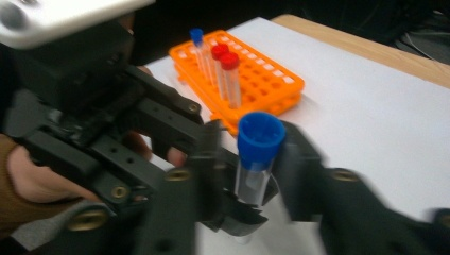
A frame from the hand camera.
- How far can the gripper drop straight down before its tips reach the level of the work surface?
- approximately 0.159m
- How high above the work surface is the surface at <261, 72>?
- approximately 0.045m
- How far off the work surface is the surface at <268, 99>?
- approximately 0.047m
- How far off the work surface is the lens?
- approximately 0.244m
